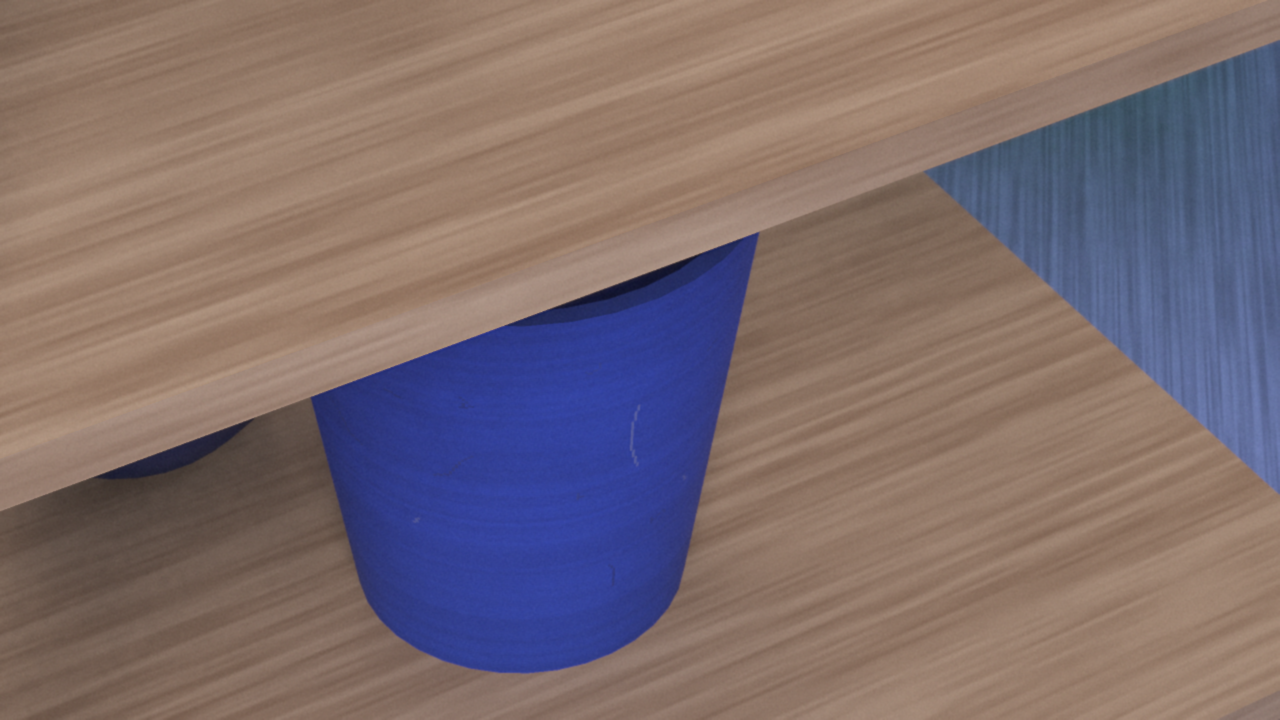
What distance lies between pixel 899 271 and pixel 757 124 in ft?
0.629

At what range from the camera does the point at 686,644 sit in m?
0.499

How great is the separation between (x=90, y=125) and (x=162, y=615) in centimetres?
14.1

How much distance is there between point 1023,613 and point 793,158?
0.491 ft

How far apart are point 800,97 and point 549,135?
0.030m

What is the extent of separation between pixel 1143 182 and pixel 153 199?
0.273m

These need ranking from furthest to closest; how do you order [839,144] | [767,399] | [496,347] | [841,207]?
[841,207] → [767,399] → [496,347] → [839,144]

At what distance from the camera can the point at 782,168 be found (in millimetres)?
373

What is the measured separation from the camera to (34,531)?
0.517 meters

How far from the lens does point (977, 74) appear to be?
387mm

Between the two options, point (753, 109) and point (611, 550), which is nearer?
point (753, 109)

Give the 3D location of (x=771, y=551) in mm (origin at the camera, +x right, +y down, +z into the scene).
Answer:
(20, 30, 515)

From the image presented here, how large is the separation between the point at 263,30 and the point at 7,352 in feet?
0.207

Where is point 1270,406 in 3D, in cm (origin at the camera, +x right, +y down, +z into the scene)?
(10.4, 0.8, 55.2)

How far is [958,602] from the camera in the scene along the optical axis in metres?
0.506

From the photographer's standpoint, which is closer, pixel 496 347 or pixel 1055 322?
pixel 496 347

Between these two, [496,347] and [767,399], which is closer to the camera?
[496,347]

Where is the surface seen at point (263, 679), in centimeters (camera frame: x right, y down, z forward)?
(-5.6, 4.7, 49.3)

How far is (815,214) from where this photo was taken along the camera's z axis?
580 millimetres

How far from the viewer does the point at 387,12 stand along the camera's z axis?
1.299 feet

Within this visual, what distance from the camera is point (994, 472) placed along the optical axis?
1.736ft

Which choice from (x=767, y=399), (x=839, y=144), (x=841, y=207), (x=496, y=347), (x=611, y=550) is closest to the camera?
(x=839, y=144)

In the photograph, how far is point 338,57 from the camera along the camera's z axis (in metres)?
0.389
